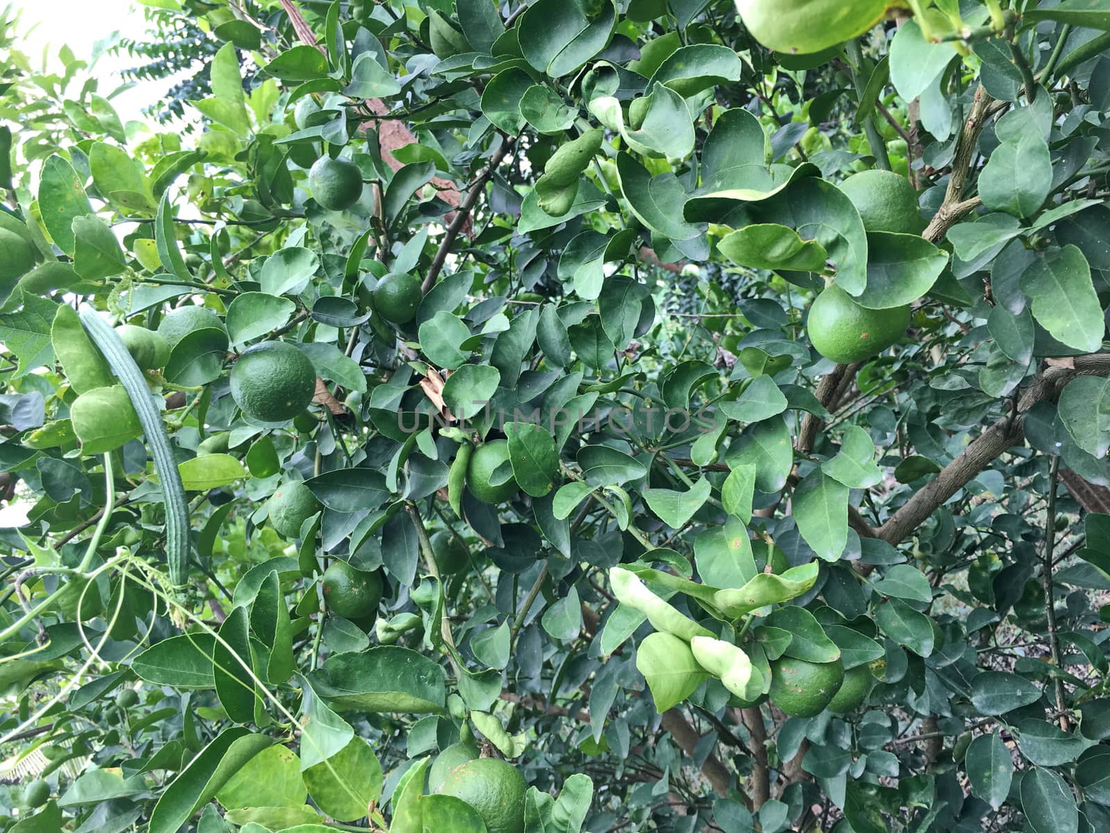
1. How much jaw opening does the green leaf located at [382, 681] require?
About 3.5cm.
2. Which is bigger, really: the green leaf located at [382, 681] or the green fruit in shade located at [852, 327]?
The green leaf is the larger one.
3. I'd like the distance from the camera to the green leaf located at [382, 681].
51.3cm from the camera.
4. Could you tell me how long the long green gourd located at [153, 440] is in the real world?
Roughly 14.7cm.
5. What depth does the camera see the green fruit in shade located at [852, 327] at?
Depth: 46.9cm.
